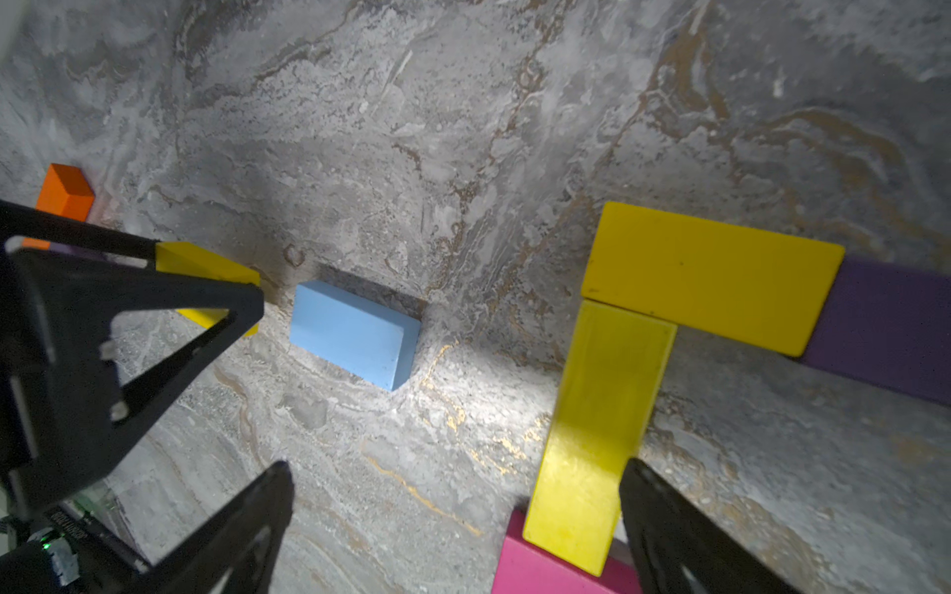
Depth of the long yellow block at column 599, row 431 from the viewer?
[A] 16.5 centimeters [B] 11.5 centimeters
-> B
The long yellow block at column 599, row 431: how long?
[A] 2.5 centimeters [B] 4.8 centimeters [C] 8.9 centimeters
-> C
